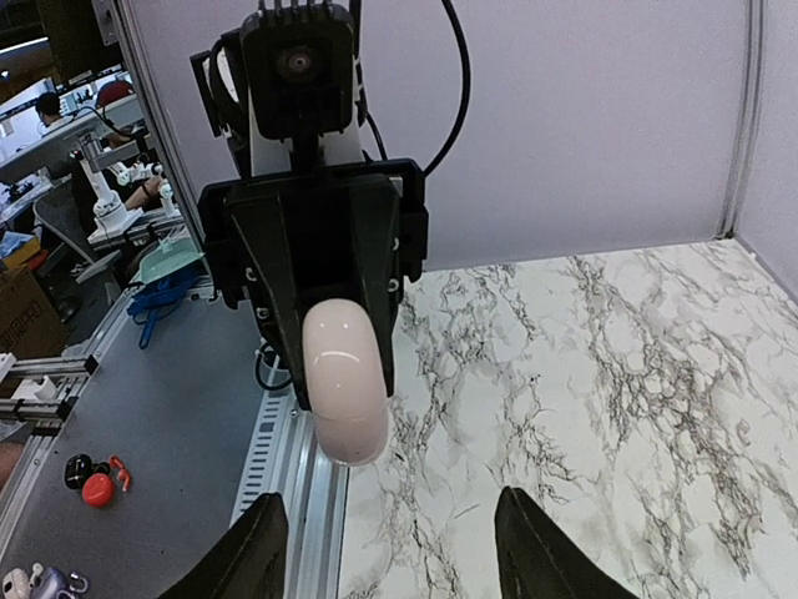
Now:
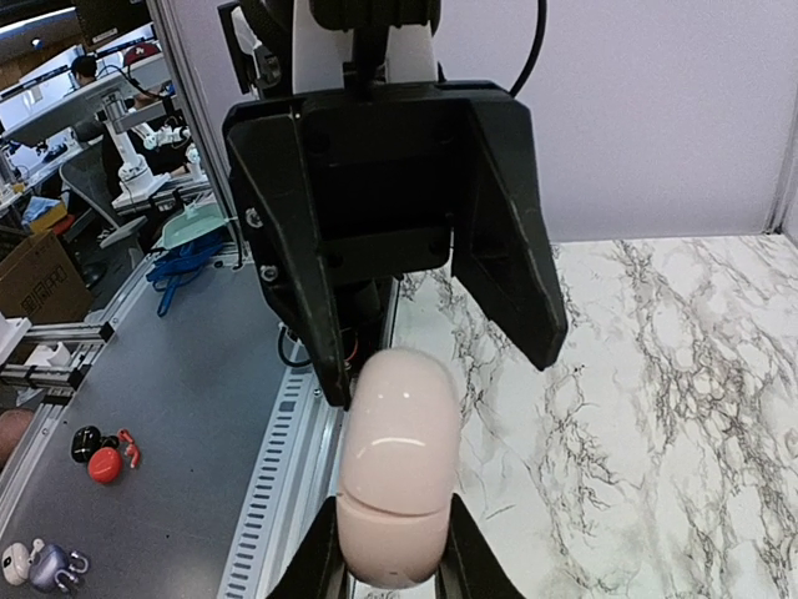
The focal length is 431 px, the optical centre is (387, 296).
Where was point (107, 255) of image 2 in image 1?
[82, 289]
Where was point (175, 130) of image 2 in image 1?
[147, 166]
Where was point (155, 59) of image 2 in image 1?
[129, 100]
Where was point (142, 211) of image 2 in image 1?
[117, 246]
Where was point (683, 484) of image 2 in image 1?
[638, 477]
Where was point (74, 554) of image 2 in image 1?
[73, 575]
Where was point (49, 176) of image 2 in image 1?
[21, 211]
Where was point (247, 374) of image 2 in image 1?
[228, 400]
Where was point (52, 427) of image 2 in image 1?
[44, 457]
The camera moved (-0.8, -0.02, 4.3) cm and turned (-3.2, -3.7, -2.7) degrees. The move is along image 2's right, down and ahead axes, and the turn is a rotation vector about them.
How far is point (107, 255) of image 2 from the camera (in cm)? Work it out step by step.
In image 1: (82, 289)
Lens distortion: too large to triangulate
Depth: about 282.1 cm
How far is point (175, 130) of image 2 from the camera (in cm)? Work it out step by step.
In image 1: (147, 166)
Lens distortion: too large to triangulate
Depth: about 103.6 cm
